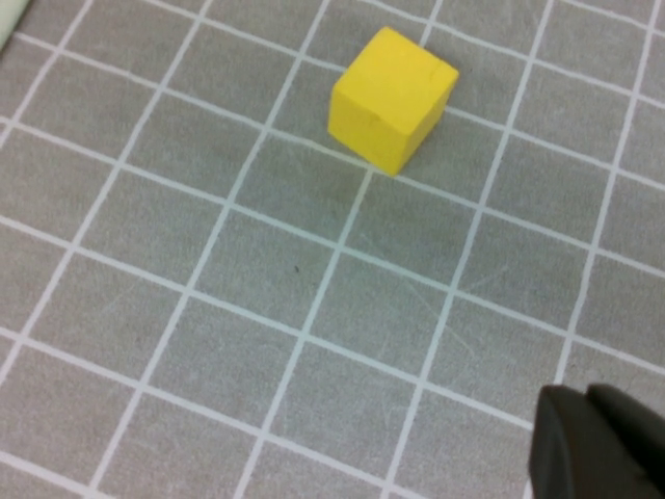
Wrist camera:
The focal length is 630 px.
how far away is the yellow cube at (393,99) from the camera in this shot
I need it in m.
0.238 m
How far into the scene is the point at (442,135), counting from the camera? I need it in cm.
27.5 cm
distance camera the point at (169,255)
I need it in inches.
9.9 in
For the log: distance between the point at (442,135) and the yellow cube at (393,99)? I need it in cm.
4.5 cm
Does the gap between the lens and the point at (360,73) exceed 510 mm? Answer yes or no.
No
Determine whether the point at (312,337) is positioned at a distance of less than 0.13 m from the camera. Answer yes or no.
No
